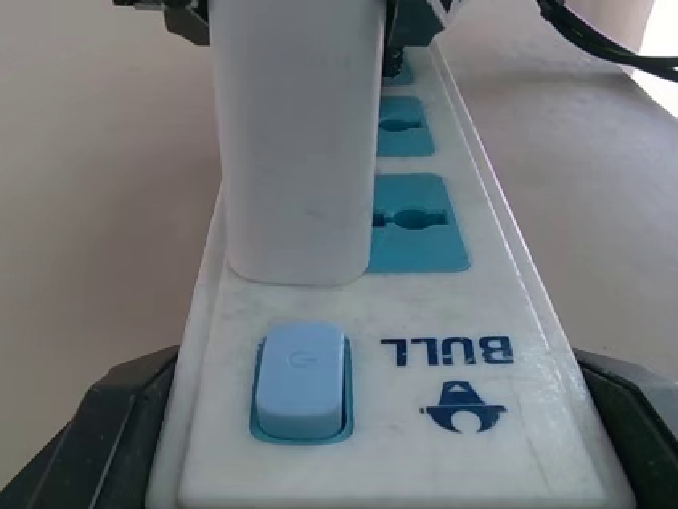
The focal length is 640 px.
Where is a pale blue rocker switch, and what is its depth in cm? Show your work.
Location: (299, 386)
Edges: (254, 382), (349, 382)
Span in pixels = 349 - 254 = 95 px
Physical span ≈ 1.2 cm
Distance from the camera = focal length · physical span / span in pixels = 640 · 1.2 / 95 = 8.1 cm
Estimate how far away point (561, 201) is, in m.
0.189
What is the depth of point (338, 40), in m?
0.082
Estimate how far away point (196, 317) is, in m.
0.098
